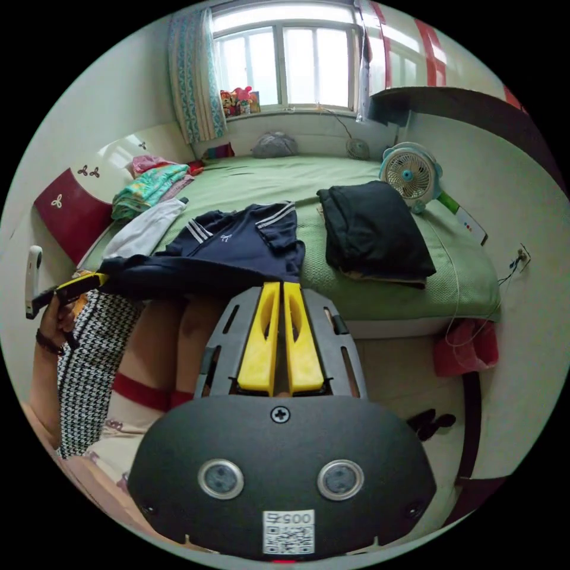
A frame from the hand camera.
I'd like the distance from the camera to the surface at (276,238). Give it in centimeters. 45.6cm.
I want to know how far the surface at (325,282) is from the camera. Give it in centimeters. 38.5cm.
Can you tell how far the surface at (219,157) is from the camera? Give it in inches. 53.2in.
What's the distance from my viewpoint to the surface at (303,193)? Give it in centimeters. 64.2cm.
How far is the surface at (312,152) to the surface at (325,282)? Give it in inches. 60.7in.
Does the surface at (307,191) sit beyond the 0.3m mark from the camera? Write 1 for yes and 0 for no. 1
